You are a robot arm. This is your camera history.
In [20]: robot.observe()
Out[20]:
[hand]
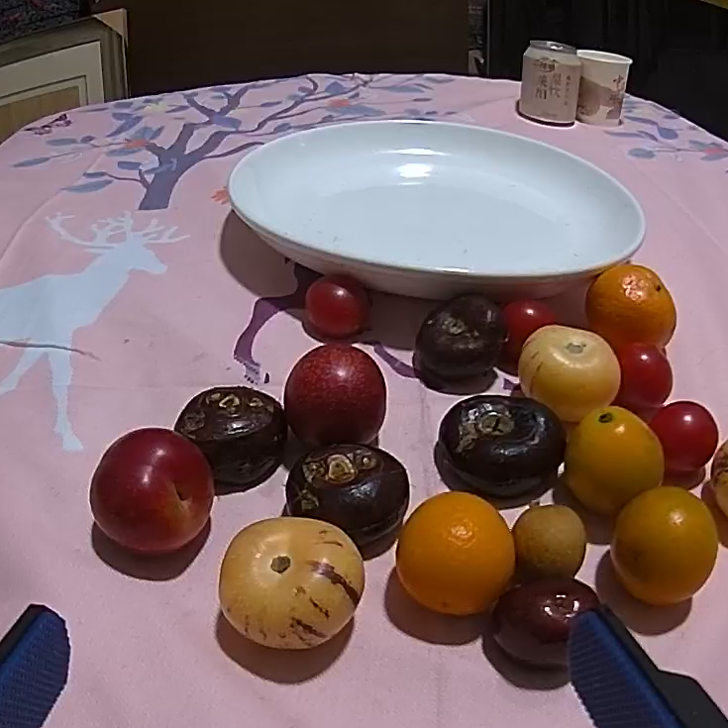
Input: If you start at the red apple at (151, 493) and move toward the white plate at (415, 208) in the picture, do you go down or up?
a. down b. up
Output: b
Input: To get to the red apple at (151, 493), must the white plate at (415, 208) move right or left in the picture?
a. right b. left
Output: b
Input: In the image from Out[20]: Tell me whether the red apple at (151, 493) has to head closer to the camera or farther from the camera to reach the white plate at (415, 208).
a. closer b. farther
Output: b
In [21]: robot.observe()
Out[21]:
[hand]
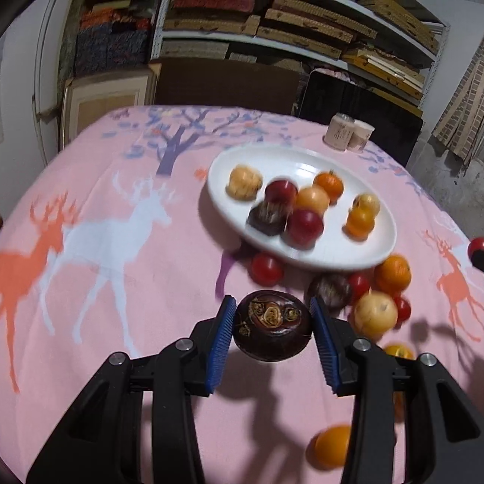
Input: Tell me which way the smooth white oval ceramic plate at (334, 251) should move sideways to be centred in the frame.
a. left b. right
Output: a
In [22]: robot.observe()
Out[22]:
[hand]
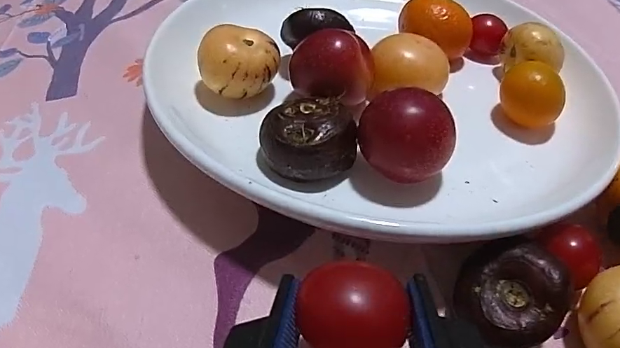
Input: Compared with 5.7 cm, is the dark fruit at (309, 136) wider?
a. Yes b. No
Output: b
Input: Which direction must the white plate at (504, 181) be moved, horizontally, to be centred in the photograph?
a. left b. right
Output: a
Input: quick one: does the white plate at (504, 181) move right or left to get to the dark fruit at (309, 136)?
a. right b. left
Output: b
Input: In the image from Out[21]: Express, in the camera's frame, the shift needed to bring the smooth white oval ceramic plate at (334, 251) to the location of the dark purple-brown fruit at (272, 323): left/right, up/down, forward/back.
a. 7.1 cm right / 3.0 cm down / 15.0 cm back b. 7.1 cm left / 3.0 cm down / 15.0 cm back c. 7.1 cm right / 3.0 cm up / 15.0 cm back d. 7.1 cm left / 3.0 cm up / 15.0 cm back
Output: b
